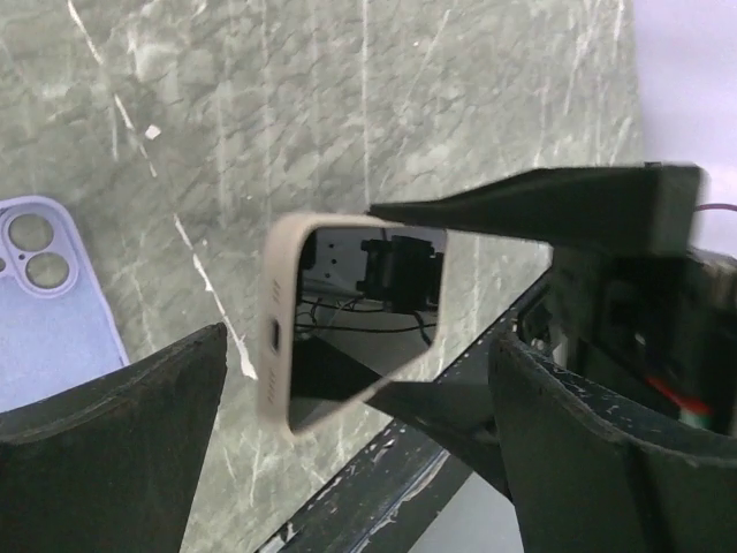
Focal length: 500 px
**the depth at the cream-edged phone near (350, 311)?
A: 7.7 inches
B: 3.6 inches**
A

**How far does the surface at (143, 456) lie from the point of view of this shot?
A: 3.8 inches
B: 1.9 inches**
A

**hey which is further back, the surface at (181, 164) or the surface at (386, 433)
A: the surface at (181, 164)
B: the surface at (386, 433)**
B

